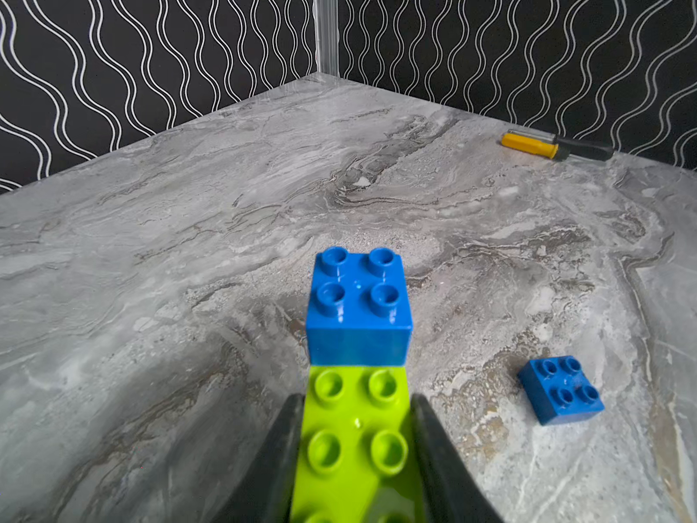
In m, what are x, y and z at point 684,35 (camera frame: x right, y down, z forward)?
(0.440, -0.277, 0.351)

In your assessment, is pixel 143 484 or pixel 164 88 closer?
pixel 143 484

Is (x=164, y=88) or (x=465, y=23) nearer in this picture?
(x=164, y=88)

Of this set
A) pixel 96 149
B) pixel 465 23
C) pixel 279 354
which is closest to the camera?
pixel 279 354

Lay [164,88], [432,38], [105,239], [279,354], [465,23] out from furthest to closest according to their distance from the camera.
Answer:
[432,38], [465,23], [164,88], [105,239], [279,354]

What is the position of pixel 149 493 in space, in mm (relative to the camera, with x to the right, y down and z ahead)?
(-104, 113, 163)

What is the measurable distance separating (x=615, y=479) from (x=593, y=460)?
12 millimetres

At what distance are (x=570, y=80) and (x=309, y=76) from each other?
0.49m

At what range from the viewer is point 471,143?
1.420ft

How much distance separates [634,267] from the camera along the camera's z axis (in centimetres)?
27.2

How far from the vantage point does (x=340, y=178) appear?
364 millimetres

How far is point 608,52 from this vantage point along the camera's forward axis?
0.40 m

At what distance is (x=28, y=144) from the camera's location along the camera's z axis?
335 mm

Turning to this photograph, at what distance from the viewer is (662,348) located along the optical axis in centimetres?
21.8

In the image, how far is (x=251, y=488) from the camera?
2.48 inches

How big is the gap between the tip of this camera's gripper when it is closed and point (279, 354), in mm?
128

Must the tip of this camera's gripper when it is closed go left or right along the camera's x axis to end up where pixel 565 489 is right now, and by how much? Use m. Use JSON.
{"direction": "right", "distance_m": 0.117}

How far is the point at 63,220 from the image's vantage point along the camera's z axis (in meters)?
0.30

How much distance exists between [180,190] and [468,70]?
1.735 feet

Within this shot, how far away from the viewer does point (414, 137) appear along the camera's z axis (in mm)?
444

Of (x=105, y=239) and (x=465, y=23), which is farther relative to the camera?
(x=465, y=23)

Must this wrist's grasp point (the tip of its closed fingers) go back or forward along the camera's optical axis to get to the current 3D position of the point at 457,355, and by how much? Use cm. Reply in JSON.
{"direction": "forward", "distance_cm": 11.6}

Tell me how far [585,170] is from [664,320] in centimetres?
23.6

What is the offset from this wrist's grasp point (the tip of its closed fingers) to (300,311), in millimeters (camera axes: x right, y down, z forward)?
(-42, -10, 139)

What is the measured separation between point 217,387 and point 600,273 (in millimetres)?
338

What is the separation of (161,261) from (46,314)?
0.265ft

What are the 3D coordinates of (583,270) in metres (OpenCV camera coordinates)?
(0.223, 0.008, 0.269)
